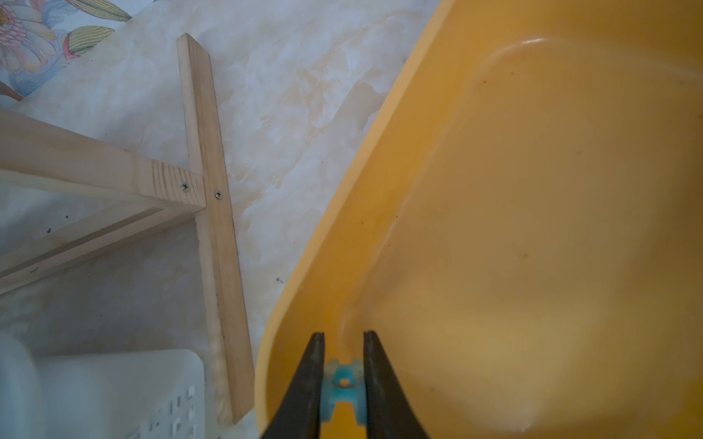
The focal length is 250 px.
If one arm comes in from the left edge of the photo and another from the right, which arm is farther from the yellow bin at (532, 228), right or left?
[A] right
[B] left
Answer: B
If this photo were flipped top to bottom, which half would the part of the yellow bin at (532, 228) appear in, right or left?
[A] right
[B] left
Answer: A
